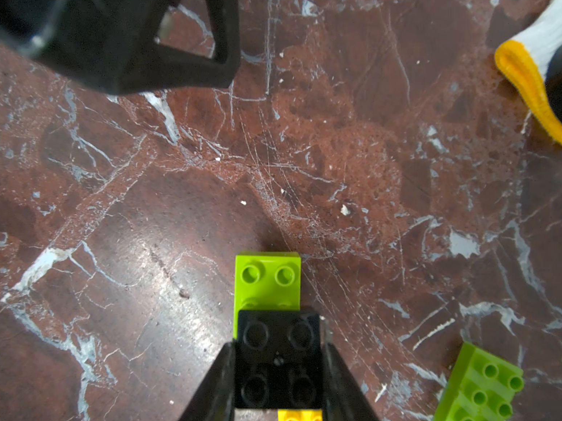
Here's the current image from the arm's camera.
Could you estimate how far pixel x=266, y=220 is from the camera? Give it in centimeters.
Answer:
Approximately 15.6 cm.
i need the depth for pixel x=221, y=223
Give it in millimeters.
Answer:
Approximately 155 mm.
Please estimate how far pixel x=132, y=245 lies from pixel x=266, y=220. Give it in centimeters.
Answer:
Approximately 8.7 cm.
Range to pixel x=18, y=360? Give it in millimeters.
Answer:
Approximately 151 mm.
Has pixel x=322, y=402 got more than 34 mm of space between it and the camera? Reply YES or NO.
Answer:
YES.
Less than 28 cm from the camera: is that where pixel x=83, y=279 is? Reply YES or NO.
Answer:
YES.
